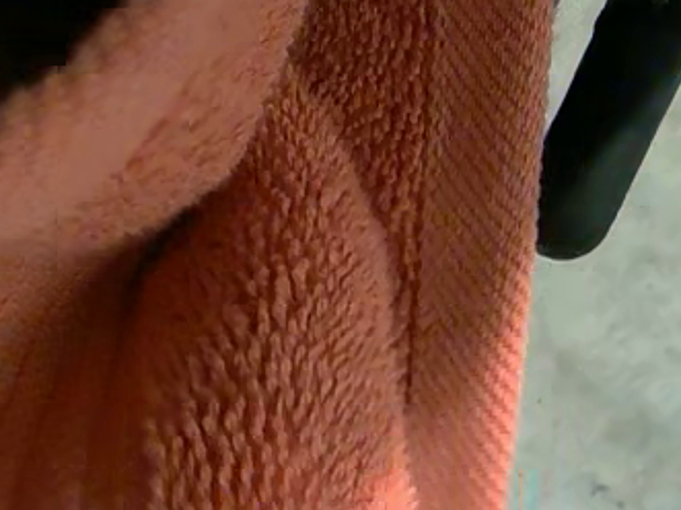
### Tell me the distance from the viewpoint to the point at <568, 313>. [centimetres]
Somewhere near 63.4 centimetres.

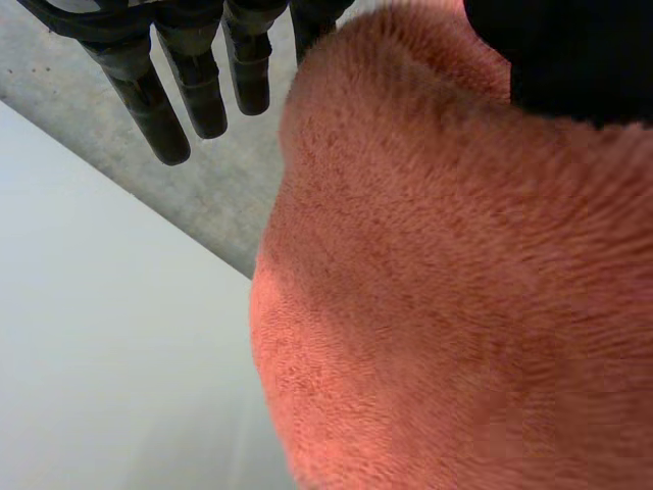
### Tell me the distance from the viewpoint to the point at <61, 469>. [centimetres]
Somewhere near 37.1 centimetres.

